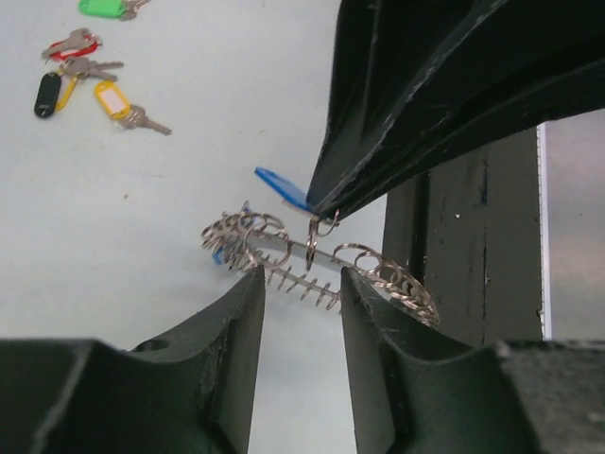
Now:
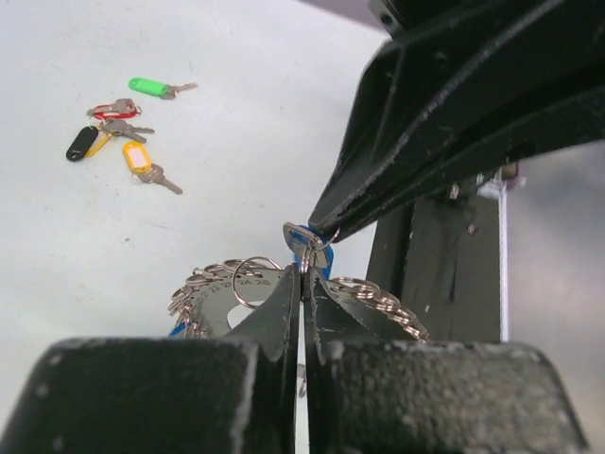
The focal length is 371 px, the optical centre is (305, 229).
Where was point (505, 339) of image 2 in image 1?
[545, 234]
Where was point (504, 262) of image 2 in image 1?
[542, 148]
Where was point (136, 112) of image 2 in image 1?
[96, 43]
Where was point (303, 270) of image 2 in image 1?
moved
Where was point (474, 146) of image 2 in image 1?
moved
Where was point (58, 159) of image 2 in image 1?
[27, 119]
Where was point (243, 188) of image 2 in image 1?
[237, 114]
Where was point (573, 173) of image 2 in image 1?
out of view
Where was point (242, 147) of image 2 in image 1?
[226, 63]
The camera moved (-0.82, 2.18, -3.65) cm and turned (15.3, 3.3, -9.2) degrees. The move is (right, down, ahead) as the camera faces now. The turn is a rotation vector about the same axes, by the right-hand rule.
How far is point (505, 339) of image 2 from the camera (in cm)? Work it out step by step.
Same point in image 1: (545, 234)
Lens distortion: small
Corrected for the turn = (545, 234) rotated by (-15.3, -3.3, 9.2) degrees = (516, 372)
Disparity in y = 372 − 339 = 33 px
Pixels from centre = 372 − 229 = 143 px
Depth = (focal length × move down − pixels from centre × move ahead) ÷ disparity = (371 × 2.18 − 143 × (-3.65)) ÷ 33 = (808.78 − (-521.95)) ÷ 33 = 1330.73 ÷ 33 = 40.3 cm
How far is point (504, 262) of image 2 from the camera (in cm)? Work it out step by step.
Same point in image 1: (542, 148)
Lens distortion: small
Corrected for the turn = (542, 148) rotated by (-15.3, -3.3, 9.2) degrees = (513, 284)
Disparity in y = 284 − 262 = 22 px
Pixels from centre = 284 − 229 = 55 px
Depth = (focal length × move down − pixels from centre × move ahead) ÷ disparity = (371 × 2.18 − 55 × (-3.65)) ÷ 22 = (808.78 − (-200.75)) ÷ 22 = 1009.53 ÷ 22 = 45.9 cm
